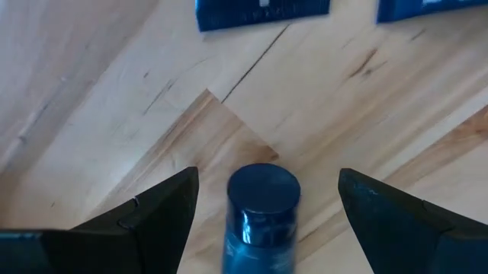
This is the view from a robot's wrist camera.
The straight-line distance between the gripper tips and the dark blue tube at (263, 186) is 20 millimetres.
